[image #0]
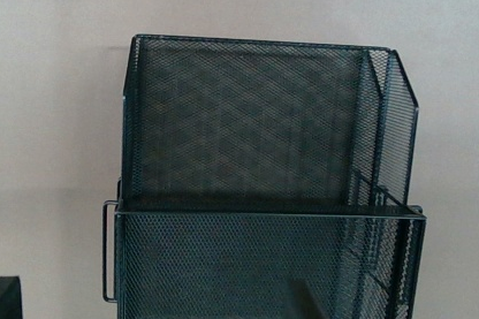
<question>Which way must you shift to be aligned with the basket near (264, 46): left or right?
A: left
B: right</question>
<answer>B</answer>
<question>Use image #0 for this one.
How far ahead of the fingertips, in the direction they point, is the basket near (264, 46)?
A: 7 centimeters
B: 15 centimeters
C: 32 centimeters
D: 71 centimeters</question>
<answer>C</answer>
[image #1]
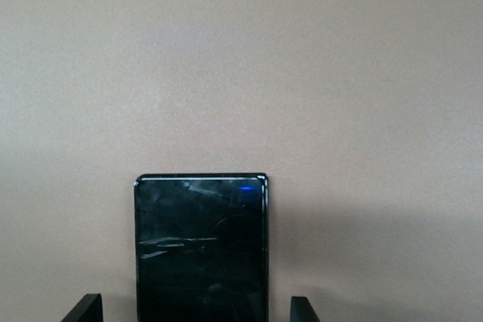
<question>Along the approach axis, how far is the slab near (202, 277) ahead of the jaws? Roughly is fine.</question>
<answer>1 centimeter</answer>
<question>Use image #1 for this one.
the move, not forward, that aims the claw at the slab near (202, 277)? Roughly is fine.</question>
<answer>right by 0 centimeters and up by 1 centimeter</answer>
